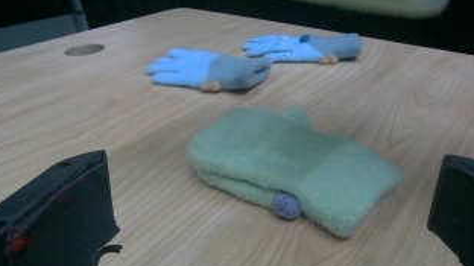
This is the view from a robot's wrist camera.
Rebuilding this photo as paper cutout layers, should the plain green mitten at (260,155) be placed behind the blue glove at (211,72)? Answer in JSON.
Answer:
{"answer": "no"}
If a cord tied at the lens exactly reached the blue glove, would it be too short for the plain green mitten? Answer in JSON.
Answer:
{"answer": "no"}
